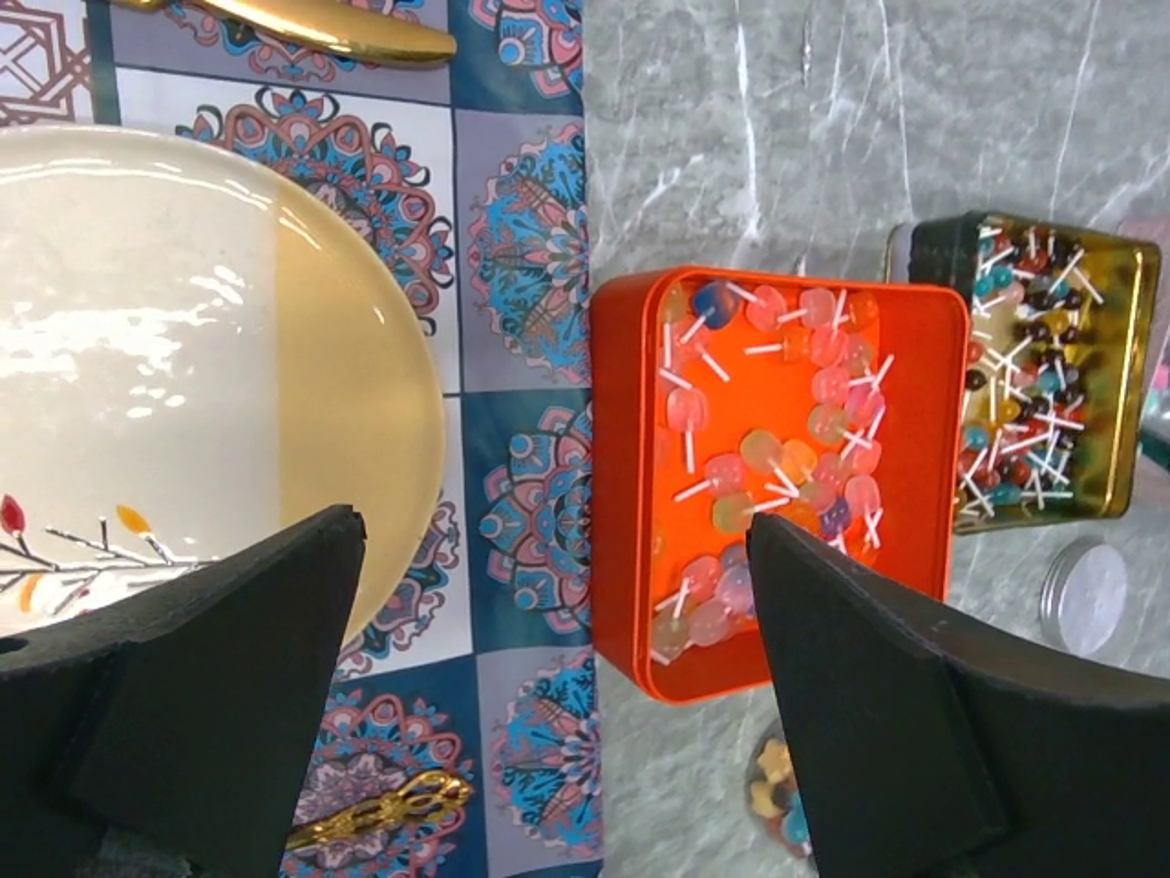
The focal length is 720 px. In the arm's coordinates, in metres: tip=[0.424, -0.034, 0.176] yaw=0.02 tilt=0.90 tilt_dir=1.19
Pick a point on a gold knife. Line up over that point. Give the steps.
Gold knife: pixel (326, 26)
Spot straight below the gripper: (402, 459)
Gap right in the picture ~ -0.028 m
Gap up in the picture ~ 0.160 m
Picture right, in the arm's axes = (cos(yaw), sin(yaw)) = (cos(0.02), sin(0.02)) = (1.000, 0.020)
Picture up, in the arm's axes = (-sin(yaw), cos(yaw)) = (-0.020, 1.000)
Move = gap right * picture right + gap up * picture up = -0.028 * (1.000, 0.020) + 0.160 * (-0.020, 1.000) = (-0.031, 0.159) m
Target = tip + move = (0.424, -0.034) + (-0.031, 0.159) = (0.393, 0.125) m
Distance to move = sqrt((-0.031)**2 + 0.159**2) = 0.162 m
Already lined up (within 0.02 m)? 0.162 >= 0.02, so no
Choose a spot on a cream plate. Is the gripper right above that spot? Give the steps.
Cream plate: pixel (216, 370)
Spot straight below the gripper: (402, 459)
Gap right in the picture ~ -0.066 m
Gap up in the picture ~ 0.034 m
Picture right, in the arm's axes = (cos(yaw), sin(yaw)) = (cos(0.02), sin(0.02)) = (1.000, 0.020)
Picture up, in the arm's axes = (-sin(yaw), cos(yaw)) = (-0.020, 1.000)
Move = gap right * picture right + gap up * picture up = -0.066 * (1.000, 0.020) + 0.034 * (-0.020, 1.000) = (-0.067, 0.033) m
Target = tip + move = (0.424, -0.034) + (-0.067, 0.033) = (0.357, -0.001) m
Distance to move = sqrt((-0.067)**2 + 0.033**2) = 0.075 m
Lined up (within 0.02 m)? 0.075 >= 0.02, so no
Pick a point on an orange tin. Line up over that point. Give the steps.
Orange tin: pixel (648, 535)
Spot straight below the gripper: (402, 459)
Gap right in the picture ~ 0.089 m
Gap up in the picture ~ -0.030 m
Picture right, in the arm's axes = (cos(yaw), sin(yaw)) = (cos(0.02), sin(0.02)) = (1.000, 0.020)
Picture up, in the arm's axes = (-sin(yaw), cos(yaw)) = (-0.020, 1.000)
Move = gap right * picture right + gap up * picture up = 0.089 * (1.000, 0.020) + (-0.030) * (-0.020, 1.000) = (0.090, -0.028) m
Target = tip + move = (0.424, -0.034) + (0.090, -0.028) = (0.514, -0.062) m
Distance to move = sqrt(0.090**2 + (-0.028)**2) = 0.094 m
Already lined up (within 0.02 m)? 0.094 >= 0.02, so no
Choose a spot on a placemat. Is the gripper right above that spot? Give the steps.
Placemat: pixel (452, 165)
Spot straight below the gripper: (402, 459)
Gap right in the picture ~ 0.021 m
Gap up in the picture ~ 0.118 m
Picture right, in the arm's axes = (cos(yaw), sin(yaw)) = (cos(0.02), sin(0.02)) = (1.000, 0.020)
Picture up, in the arm's axes = (-sin(yaw), cos(yaw)) = (-0.020, 1.000)
Move = gap right * picture right + gap up * picture up = 0.021 * (1.000, 0.020) + 0.118 * (-0.020, 1.000) = (0.019, 0.118) m
Target = tip + move = (0.424, -0.034) + (0.019, 0.118) = (0.443, 0.084) m
Distance to move = sqrt(0.019**2 + 0.118**2) = 0.120 m
Lined up (within 0.02 m)? 0.120 >= 0.02, so no
